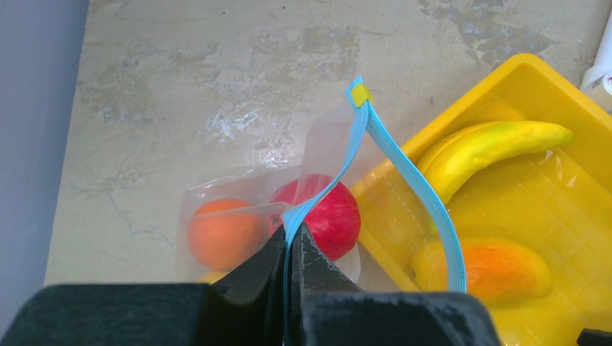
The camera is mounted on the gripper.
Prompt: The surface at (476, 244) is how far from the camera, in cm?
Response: 28.1cm

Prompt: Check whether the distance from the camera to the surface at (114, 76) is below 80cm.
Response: Yes

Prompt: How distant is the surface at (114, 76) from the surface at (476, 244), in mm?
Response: 493mm

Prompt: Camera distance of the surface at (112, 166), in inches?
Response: 15.6in

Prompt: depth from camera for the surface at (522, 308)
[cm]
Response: 30.3cm

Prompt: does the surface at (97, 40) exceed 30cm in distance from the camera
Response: Yes

